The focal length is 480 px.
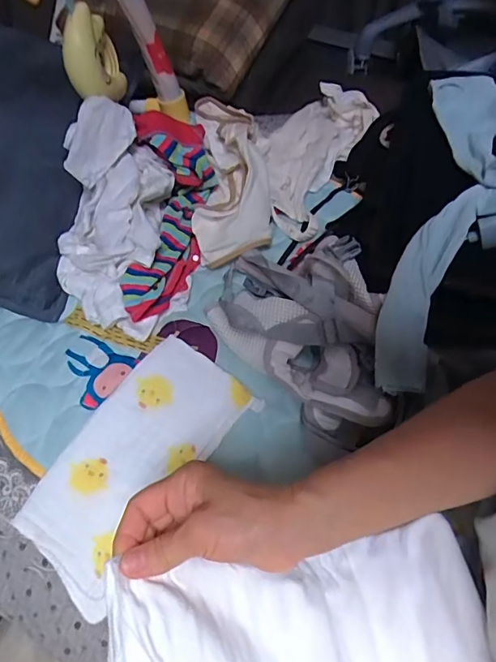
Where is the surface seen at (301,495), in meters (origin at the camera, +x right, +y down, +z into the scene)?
(0.035, 0.109, 0.321)

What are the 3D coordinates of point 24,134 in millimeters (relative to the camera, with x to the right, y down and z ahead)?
(-295, -259, 637)

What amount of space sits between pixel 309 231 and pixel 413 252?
0.169m

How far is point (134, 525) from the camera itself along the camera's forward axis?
33.5 cm

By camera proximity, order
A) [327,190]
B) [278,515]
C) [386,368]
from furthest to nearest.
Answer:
[327,190], [386,368], [278,515]

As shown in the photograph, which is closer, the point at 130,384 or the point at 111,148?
the point at 130,384

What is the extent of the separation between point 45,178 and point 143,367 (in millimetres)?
306

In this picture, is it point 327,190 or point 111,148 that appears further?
point 327,190

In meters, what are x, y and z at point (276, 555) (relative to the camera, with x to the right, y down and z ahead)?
(0.019, 0.147, 0.317)

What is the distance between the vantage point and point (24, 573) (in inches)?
19.06

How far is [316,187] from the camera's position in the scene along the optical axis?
0.695 m

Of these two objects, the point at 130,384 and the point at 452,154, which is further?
the point at 452,154

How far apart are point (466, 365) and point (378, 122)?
357 millimetres

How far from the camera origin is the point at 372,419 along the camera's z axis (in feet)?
1.624

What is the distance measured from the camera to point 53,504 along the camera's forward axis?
0.480 meters

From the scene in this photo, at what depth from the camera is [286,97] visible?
83.7 centimetres

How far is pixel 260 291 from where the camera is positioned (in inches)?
22.27

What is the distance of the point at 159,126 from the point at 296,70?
0.310 meters

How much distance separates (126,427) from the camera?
0.512 metres

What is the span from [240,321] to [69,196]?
0.300 meters

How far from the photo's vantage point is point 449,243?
0.491m

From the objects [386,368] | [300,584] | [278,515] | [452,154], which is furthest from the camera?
[452,154]

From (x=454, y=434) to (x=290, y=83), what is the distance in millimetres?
682
